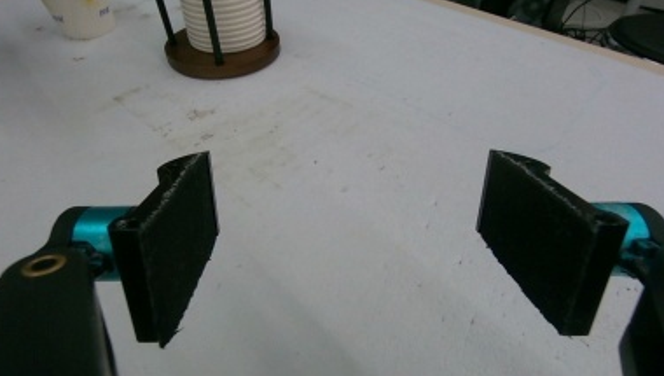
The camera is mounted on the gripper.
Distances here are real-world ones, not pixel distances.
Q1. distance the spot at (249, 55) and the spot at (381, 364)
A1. Somewhere around 11.0 in.

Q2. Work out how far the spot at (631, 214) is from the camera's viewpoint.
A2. Roughly 3.2 in.

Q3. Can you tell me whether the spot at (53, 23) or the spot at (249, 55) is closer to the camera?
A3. That's the spot at (249, 55).

